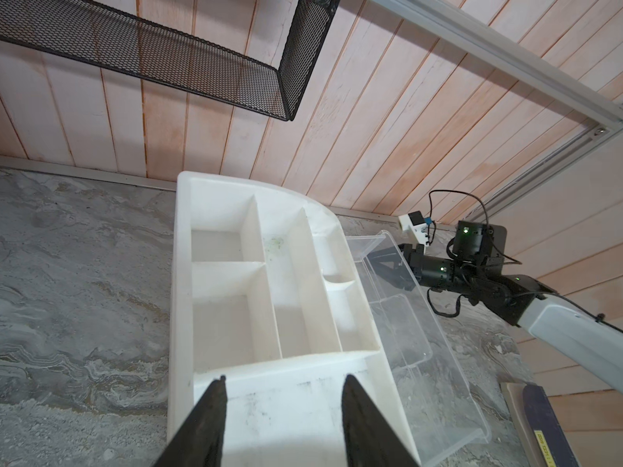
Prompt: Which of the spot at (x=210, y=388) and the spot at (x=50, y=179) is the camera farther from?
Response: Looks like the spot at (x=50, y=179).

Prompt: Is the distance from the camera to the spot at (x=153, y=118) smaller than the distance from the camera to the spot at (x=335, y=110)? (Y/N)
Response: Y

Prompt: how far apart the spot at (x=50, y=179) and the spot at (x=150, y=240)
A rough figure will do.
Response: ~188 millimetres

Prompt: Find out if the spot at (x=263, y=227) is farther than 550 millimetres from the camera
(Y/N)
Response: N

